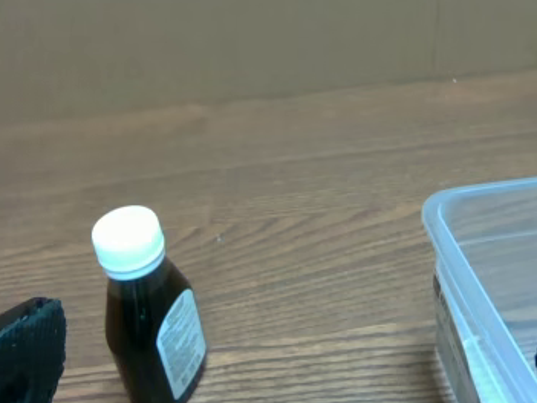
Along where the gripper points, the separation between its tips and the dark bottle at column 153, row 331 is 0.100 meters.
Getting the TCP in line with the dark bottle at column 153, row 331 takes 0.068 meters to the left and 0.105 meters down.
